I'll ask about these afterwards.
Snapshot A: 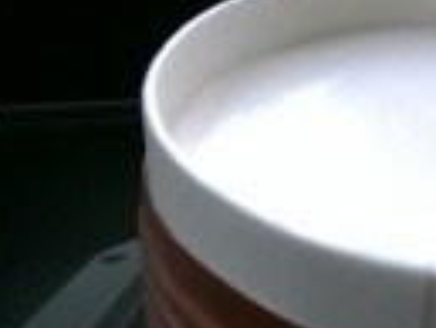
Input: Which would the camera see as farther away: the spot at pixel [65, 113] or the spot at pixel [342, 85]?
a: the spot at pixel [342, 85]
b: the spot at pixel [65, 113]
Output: b
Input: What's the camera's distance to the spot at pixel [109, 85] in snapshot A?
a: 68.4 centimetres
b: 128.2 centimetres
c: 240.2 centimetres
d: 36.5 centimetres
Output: b
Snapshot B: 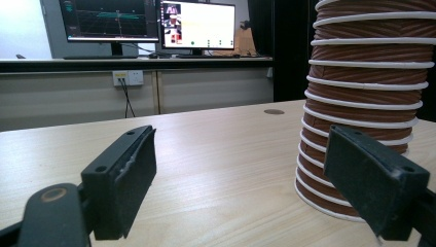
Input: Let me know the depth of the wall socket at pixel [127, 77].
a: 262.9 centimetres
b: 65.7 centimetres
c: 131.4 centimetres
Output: c
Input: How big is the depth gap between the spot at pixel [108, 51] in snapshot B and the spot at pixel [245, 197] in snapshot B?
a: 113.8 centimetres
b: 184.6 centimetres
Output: b
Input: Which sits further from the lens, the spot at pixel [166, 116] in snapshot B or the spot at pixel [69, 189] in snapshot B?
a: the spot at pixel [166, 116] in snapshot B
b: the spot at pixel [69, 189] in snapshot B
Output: a
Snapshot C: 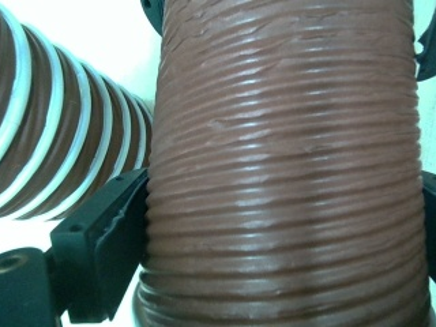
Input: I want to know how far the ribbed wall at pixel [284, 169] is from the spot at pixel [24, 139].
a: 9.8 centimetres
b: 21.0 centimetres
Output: a
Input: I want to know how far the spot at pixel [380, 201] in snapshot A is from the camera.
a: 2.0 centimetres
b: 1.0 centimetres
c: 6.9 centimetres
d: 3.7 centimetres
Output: c
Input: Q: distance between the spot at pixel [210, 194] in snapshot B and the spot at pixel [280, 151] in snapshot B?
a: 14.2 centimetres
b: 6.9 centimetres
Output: a
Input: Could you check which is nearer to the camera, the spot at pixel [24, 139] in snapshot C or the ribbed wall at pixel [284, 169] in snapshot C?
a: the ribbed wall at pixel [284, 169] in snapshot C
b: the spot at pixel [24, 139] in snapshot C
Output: a
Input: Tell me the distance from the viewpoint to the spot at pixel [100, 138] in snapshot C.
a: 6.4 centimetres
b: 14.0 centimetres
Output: b
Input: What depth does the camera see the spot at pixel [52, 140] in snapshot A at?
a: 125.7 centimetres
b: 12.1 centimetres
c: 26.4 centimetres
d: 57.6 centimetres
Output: a
